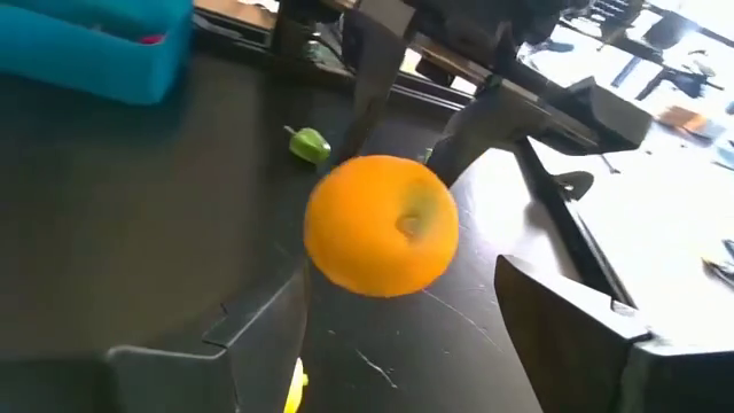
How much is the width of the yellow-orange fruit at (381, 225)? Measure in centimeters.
6.4
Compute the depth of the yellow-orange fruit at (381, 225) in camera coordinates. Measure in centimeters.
14.4
